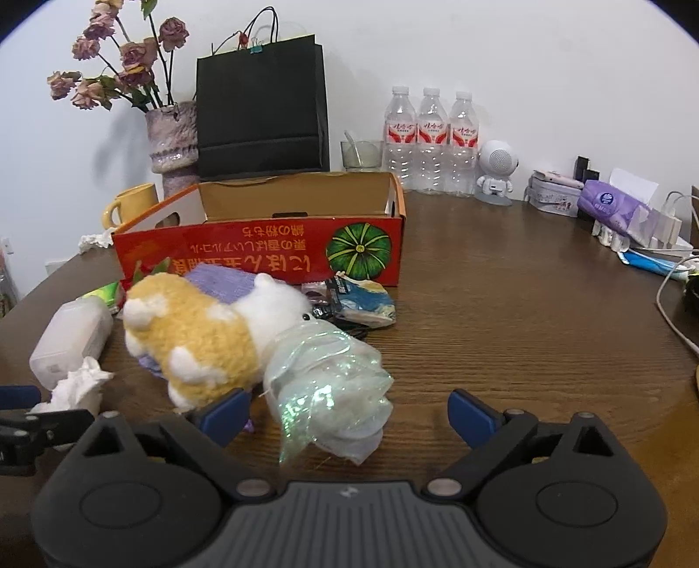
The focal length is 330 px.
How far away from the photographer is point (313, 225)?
11.03 inches

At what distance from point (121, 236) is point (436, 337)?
0.35 metres

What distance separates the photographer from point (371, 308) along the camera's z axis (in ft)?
0.81

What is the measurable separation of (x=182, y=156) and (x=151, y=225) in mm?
297

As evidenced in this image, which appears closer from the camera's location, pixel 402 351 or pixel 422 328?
pixel 402 351

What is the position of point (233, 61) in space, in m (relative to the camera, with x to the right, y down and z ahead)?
(-0.225, -0.487, 0.451)

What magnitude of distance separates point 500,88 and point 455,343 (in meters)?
0.61

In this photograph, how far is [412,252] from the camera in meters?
0.39

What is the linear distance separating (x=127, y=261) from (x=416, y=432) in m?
0.36

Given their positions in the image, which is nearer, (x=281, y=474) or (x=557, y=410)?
(x=281, y=474)

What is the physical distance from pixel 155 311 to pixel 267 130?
49.7cm

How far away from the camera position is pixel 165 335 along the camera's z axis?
16.6 cm

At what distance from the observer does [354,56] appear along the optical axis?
0.51 meters

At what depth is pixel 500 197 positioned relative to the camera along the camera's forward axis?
59.7cm

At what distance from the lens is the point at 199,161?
0.56 m

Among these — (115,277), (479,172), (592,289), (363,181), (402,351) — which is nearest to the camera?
(402,351)

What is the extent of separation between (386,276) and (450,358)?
108mm

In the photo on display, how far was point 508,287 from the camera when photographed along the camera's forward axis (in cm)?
31.6

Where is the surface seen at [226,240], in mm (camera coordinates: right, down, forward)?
(-119, -72, 294)

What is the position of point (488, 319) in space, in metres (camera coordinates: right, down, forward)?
(0.123, 0.004, 0.272)

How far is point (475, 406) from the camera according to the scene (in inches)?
4.34

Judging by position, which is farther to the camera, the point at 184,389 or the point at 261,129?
the point at 261,129

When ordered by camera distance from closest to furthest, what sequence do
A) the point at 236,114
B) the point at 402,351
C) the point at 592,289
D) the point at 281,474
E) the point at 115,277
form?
the point at 281,474
the point at 402,351
the point at 592,289
the point at 115,277
the point at 236,114
